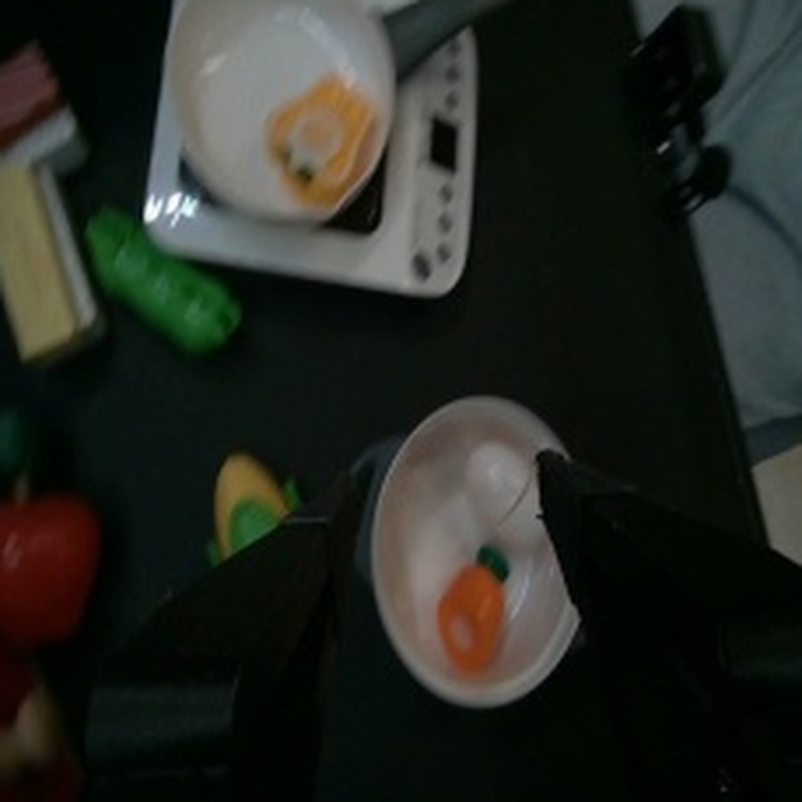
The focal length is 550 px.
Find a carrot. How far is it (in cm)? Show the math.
Position in the image: (478, 618)
Opposite edges: (439, 606), (502, 611)
Size in the image = sqrt((502 - 439)^2 + (611 - 606)^2) = 63 px
Real size: about 3.4 cm
Depth = focal length * real size / size in the image = 550 * 3.4 / 63 = 29.7 cm
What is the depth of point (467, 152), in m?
0.36
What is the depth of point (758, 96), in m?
0.48
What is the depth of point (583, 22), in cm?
40.1
